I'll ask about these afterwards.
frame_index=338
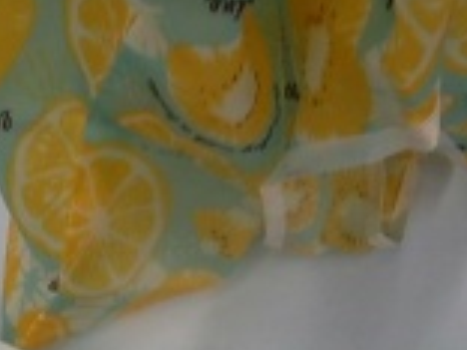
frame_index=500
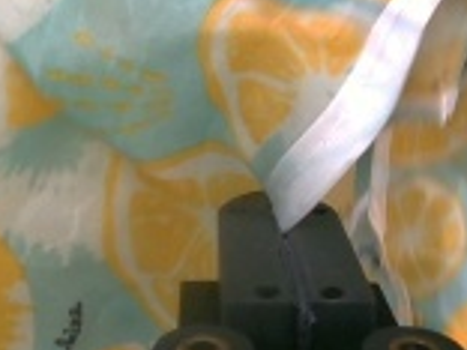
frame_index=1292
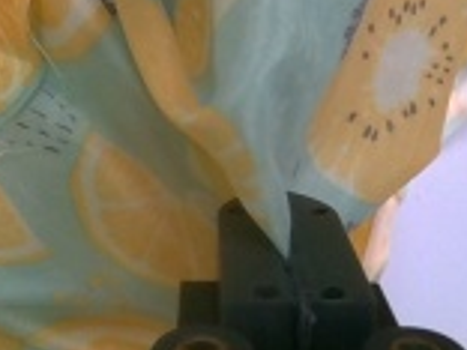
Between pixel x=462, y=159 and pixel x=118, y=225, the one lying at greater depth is pixel x=462, y=159.
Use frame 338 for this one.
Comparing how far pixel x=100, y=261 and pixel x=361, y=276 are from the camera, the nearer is pixel x=100, y=261.
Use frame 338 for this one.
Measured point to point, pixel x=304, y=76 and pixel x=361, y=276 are 120 mm apart.
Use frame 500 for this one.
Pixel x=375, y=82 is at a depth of 109 mm.
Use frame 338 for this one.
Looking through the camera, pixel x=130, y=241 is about 204 mm away.
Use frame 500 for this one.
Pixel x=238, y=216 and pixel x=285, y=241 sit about 12 mm from each other.
